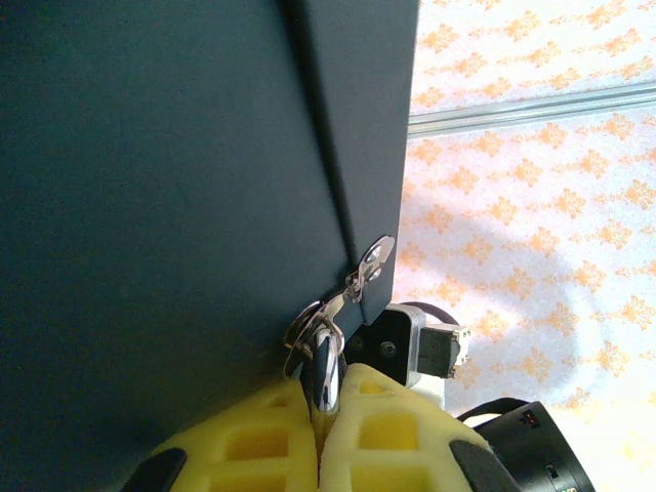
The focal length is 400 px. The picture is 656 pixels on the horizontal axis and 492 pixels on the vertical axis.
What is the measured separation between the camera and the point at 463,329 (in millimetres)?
212

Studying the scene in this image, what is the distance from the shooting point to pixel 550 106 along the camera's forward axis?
78.1 cm

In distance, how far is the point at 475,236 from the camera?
76.1 centimetres

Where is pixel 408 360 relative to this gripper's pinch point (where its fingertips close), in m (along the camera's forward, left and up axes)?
(0.106, -0.041, -0.022)

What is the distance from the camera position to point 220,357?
0.244 feet

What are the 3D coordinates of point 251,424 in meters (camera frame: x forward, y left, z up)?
(0.071, 0.013, -0.032)

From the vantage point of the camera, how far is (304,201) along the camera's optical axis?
0.073 meters

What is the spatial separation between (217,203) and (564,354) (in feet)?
2.578

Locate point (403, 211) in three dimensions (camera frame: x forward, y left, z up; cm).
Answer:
(79.4, -15.8, 6.9)

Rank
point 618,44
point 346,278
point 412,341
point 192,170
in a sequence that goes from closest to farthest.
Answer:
point 192,170 < point 346,278 < point 412,341 < point 618,44

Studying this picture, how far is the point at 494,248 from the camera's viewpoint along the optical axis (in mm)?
751

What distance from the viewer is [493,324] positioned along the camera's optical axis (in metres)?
0.715

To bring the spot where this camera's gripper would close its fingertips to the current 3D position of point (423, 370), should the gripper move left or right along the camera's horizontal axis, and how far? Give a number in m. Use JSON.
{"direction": "right", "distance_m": 0.050}

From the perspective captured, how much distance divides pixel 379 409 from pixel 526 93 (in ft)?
2.815

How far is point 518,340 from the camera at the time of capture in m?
0.702

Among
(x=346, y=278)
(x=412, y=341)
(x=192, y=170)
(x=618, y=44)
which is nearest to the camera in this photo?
(x=192, y=170)

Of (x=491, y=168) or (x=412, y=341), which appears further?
(x=491, y=168)

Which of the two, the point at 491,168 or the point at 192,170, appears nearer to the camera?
the point at 192,170

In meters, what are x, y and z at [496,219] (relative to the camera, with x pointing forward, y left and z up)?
(0.764, -0.330, 0.052)

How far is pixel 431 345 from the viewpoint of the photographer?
0.203 meters

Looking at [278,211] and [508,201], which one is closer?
[278,211]

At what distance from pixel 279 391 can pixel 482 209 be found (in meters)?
0.767

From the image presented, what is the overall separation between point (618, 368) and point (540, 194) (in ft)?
1.080

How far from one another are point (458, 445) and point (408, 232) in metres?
0.735

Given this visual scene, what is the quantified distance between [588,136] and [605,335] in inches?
15.01

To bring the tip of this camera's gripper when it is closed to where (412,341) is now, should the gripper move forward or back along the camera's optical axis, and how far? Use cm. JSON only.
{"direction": "forward", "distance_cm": 10.7}

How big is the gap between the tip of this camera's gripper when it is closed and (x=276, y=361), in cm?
1.5
